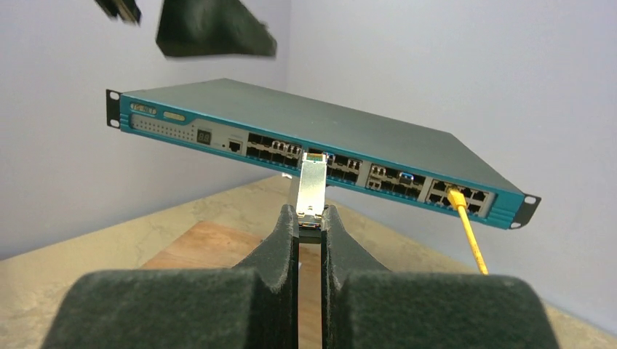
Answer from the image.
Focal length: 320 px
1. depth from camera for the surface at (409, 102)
Around 71 cm
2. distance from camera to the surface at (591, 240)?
Around 53 cm
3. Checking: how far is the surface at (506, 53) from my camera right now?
Around 56 cm
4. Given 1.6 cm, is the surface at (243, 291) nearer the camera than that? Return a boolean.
False
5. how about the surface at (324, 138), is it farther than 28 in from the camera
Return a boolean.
False
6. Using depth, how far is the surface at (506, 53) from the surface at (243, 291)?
Around 68 cm
